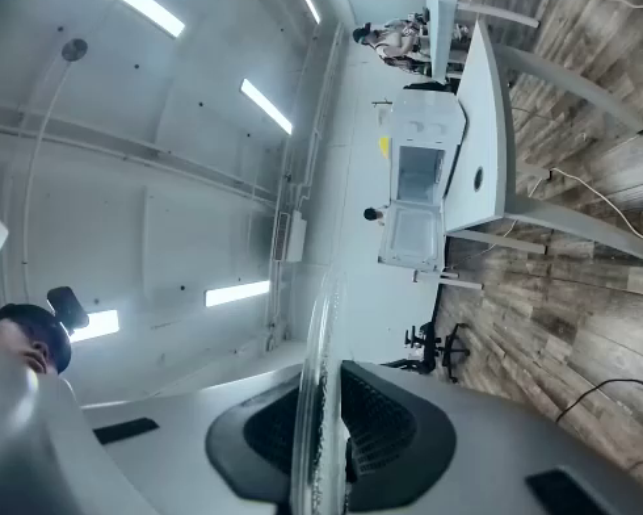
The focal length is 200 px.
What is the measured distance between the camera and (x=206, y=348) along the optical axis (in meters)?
2.589

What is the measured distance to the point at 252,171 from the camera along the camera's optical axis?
320.2 cm

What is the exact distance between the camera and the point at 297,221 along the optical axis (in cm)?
366.5

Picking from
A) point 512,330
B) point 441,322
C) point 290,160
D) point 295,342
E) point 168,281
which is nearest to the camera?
point 512,330

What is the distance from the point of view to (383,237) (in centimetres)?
75.9

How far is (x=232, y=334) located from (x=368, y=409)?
140.74 inches

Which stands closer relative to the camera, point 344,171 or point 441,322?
point 441,322

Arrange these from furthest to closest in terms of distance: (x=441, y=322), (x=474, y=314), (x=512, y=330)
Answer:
(x=441, y=322) → (x=474, y=314) → (x=512, y=330)

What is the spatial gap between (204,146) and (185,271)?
1.675 m

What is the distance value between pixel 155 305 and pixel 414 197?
108.87 inches

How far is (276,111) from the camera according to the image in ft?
7.987

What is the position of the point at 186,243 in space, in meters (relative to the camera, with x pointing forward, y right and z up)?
(2.304, -1.733, 0.193)

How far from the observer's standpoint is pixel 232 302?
3.090 meters

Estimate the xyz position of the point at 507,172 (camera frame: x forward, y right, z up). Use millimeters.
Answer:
(298, 383, 186)

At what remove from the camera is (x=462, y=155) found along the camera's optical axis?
0.533m

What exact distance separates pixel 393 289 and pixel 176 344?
11.440 feet

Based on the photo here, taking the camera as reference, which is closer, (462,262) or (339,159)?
(462,262)

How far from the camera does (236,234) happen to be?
3072mm

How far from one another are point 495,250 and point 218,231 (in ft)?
11.087

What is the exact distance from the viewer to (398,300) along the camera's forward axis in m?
3.363

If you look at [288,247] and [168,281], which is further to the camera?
[288,247]

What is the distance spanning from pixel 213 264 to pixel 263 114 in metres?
2.650

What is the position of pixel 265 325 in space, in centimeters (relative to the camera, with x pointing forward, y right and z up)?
(357.5, -107.3, -127.5)
